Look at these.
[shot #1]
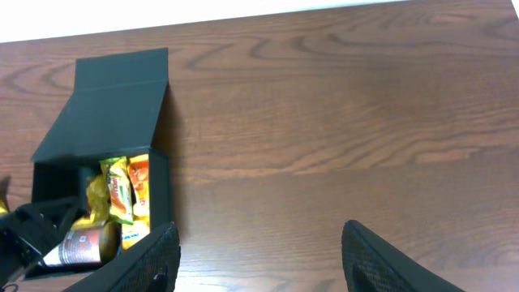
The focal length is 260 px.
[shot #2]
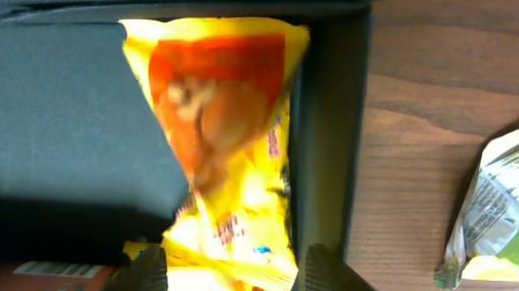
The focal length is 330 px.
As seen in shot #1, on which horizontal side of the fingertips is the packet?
left
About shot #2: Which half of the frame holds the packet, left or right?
right
